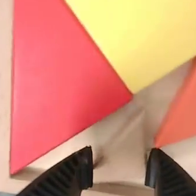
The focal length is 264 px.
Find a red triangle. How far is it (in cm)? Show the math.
Location: (55, 78)
Opposite edges: (12, 73), (117, 75)
Span in pixels = √((117 - 12)² + (75 - 73)²) = 105 px
Real span ≈ 4.3 cm
Depth = focal length · real span / span in pixels = 264 · 4.3 / 105 = 10.8 cm
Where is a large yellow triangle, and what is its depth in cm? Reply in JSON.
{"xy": [155, 20], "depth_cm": 9.6}
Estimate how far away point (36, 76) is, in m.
0.108
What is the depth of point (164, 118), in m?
0.119
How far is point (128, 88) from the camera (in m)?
0.109
